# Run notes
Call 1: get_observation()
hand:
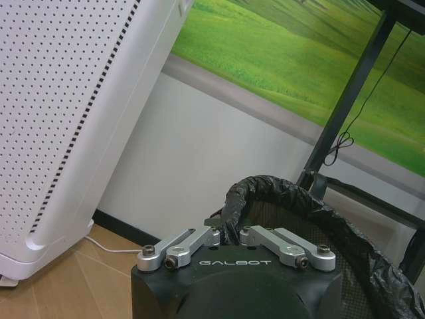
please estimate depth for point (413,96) 105.1 cm
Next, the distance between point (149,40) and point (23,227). 50.3 cm
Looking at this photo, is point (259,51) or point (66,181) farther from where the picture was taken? point (259,51)
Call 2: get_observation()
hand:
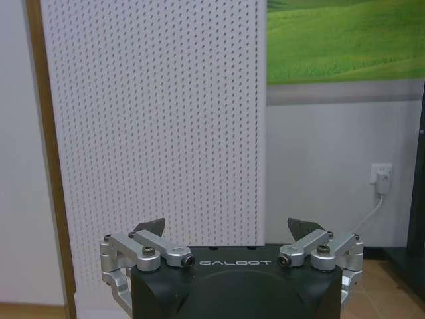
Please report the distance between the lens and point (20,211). 77.4 cm
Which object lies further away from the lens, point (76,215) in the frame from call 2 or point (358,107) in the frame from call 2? point (358,107) in the frame from call 2
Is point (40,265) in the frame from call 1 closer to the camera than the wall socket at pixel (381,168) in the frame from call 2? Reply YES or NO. YES
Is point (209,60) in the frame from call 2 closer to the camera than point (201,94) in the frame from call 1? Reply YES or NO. YES
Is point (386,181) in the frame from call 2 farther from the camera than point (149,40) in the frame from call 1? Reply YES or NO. YES
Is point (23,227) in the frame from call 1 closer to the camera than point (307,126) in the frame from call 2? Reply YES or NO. YES
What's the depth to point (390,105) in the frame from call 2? 104.8 cm
